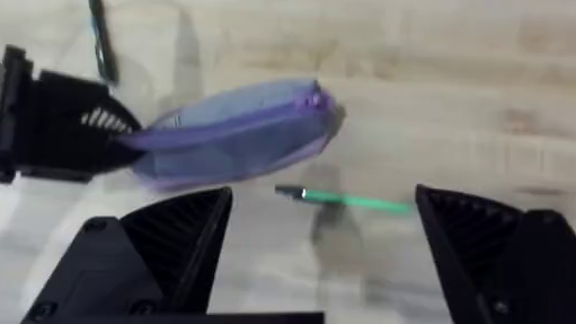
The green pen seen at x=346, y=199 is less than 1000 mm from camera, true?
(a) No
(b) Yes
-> (b)
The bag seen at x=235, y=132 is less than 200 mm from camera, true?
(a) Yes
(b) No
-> (b)
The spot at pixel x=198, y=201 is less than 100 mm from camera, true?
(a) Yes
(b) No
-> (b)
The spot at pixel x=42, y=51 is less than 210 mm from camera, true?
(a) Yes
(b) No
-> (b)
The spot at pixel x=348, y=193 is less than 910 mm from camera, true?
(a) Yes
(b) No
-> (a)
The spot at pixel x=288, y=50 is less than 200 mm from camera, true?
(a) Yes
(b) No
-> (b)
